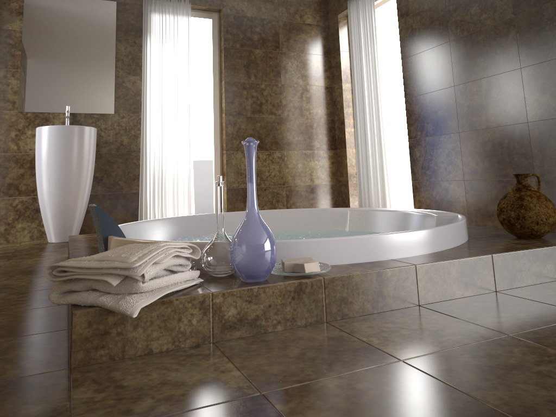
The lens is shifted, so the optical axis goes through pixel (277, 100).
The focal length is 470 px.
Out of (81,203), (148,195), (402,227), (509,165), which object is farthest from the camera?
(148,195)

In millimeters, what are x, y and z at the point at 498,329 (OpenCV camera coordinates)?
(574, 594, 1220)

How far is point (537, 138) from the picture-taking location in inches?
116

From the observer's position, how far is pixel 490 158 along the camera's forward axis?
10.7 ft

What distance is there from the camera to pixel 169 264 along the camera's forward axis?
1209 mm

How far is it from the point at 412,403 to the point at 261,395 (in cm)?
28

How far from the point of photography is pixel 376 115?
443cm

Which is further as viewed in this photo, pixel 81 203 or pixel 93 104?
pixel 93 104

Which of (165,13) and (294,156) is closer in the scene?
(165,13)

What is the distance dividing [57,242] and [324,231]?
83.4 inches

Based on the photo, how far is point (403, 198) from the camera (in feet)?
15.9

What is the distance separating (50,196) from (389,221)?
2.55 metres

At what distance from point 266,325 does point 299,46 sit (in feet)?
13.5

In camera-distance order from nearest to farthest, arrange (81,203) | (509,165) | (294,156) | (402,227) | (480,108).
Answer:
(402,227) → (509,165) → (480,108) → (81,203) → (294,156)

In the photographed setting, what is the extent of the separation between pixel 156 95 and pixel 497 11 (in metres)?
2.98

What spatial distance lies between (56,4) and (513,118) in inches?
152

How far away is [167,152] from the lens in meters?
4.38

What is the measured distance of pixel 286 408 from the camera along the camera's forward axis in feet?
2.75

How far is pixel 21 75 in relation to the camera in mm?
4011

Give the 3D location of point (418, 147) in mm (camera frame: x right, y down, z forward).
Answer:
(1181, 399, 3949)

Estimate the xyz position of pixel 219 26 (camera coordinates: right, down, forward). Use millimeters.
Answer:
(-624, -786, 4970)

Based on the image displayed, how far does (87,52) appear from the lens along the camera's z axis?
426 centimetres
